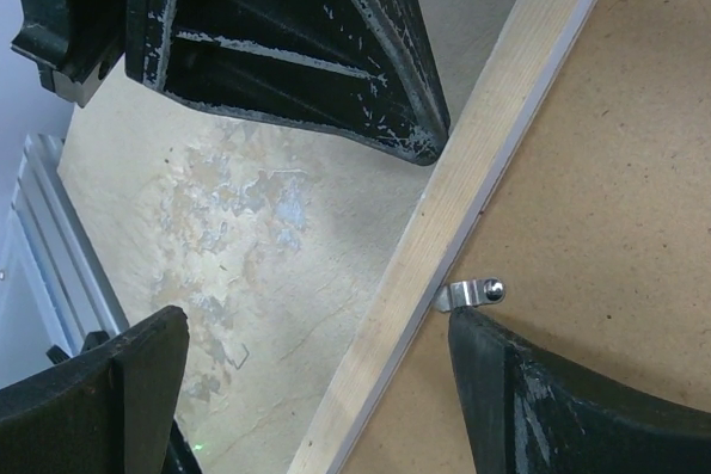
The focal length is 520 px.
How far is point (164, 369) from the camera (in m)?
0.127
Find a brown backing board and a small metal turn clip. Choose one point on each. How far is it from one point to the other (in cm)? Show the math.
Brown backing board: at (647, 234), depth ≈ 11.9 cm
Small metal turn clip: at (477, 291), depth ≈ 14.8 cm
Gap across the image ≈ 3.4 cm
Depth gap = 14.8 - 11.9 = 2.9 cm
Distance = √(gap across the image² + depth gap²) = √(3.4² + 2.9²) = 4.5 cm
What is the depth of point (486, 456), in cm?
11.8
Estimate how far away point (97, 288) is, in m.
0.350
